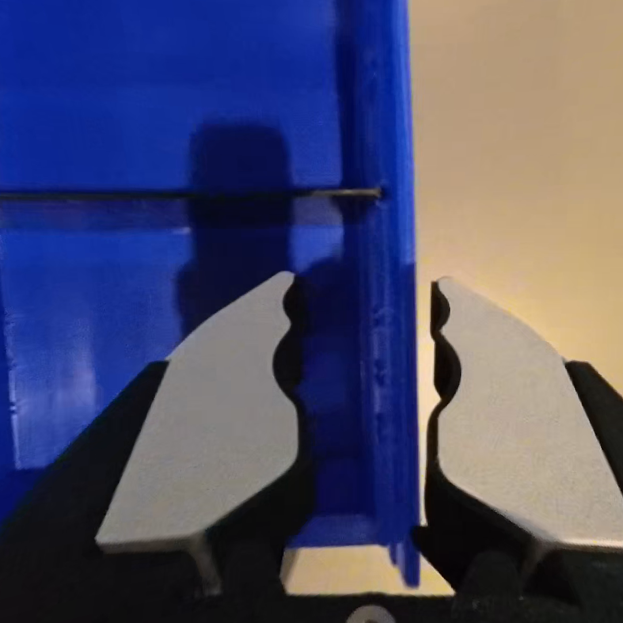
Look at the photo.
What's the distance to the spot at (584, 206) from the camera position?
Approx. 23 centimetres.

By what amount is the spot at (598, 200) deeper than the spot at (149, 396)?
Approx. 14 centimetres.

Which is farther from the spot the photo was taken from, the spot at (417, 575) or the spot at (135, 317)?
The spot at (135, 317).

